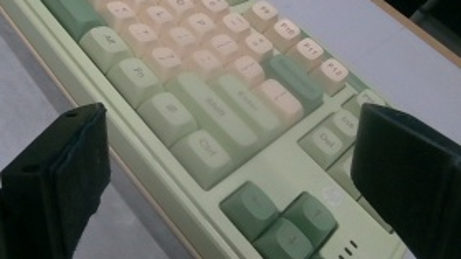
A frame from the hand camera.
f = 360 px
answer left or right: which way must the wide green key near (x=78, y=17) move to be horizontally centred in the image? Answer: Right
Horizontally in the photo, is the path from the keyboard near (x=230, y=96) to the wide green key near (x=78, y=17) to the right or to the left? Answer: Left
To put the wide green key near (x=78, y=17) where the Ctrl key near (x=199, y=152) is, should it go right or left in the photo? Answer: Right
With the gripper camera view in mind, would the Ctrl key near (x=199, y=152) be narrower than 0.05 m? Answer: Yes
Direction in the image for moving the wide green key near (x=78, y=17) to the Ctrl key near (x=199, y=152)? Answer up or down. Answer: Down
For reaching the keyboard near (x=230, y=96), does the wide green key near (x=78, y=17) go up or down in the picture? Answer: Down
